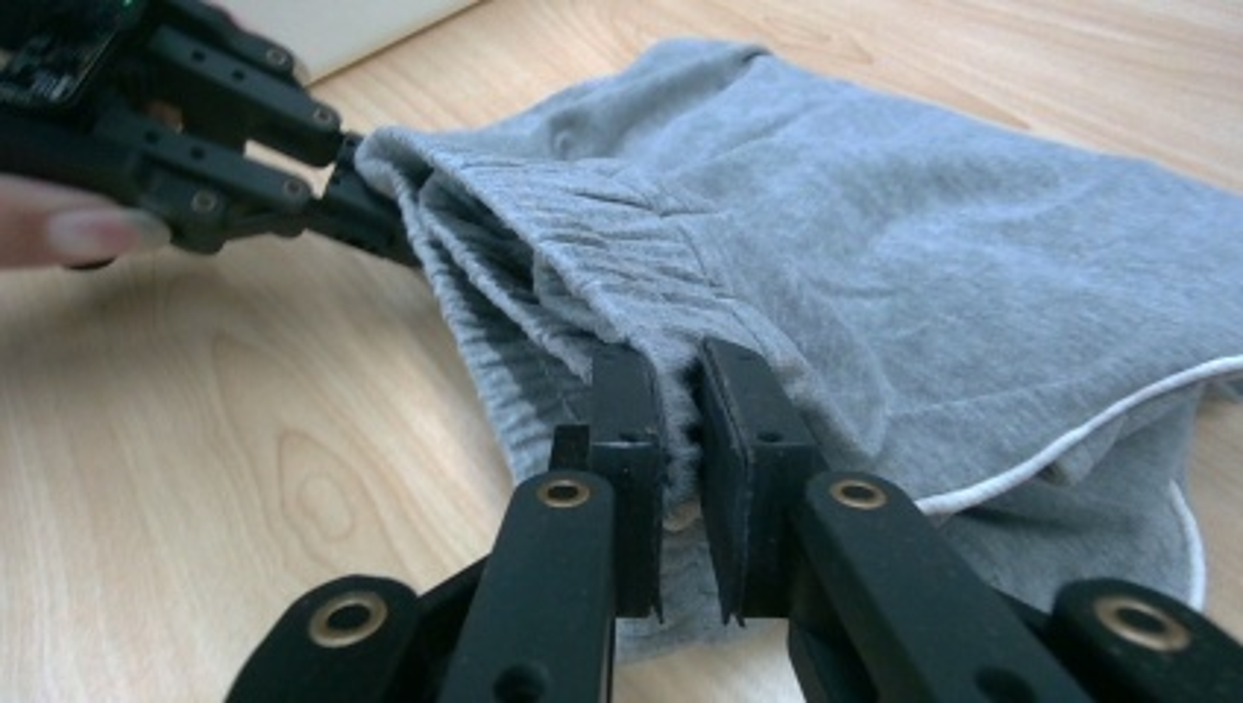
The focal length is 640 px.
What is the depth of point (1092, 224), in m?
0.181
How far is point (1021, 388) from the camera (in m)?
0.146
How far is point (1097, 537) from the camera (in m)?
0.132
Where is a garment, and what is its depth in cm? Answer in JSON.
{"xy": [913, 238], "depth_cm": 19.0}
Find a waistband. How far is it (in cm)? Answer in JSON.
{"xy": [646, 311], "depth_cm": 11.9}
